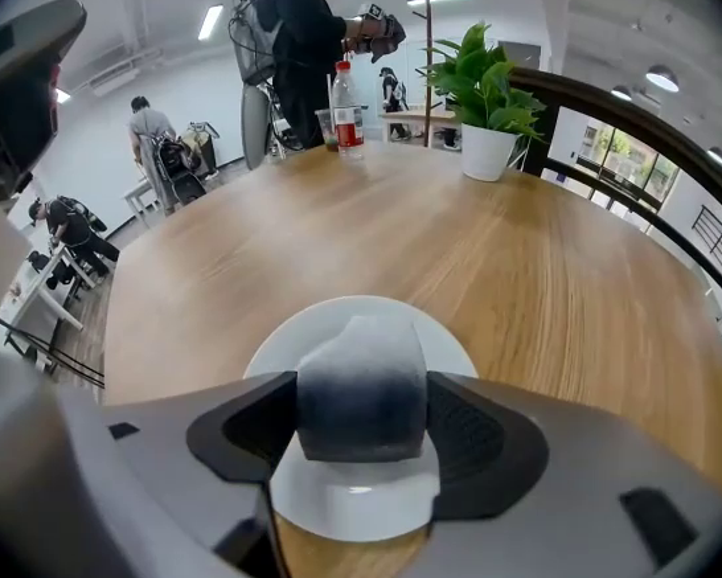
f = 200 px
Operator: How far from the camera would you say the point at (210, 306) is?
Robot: about 18.7cm
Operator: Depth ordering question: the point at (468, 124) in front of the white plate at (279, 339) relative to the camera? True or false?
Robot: false
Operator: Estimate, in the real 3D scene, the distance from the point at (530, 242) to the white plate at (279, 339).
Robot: about 30.8cm
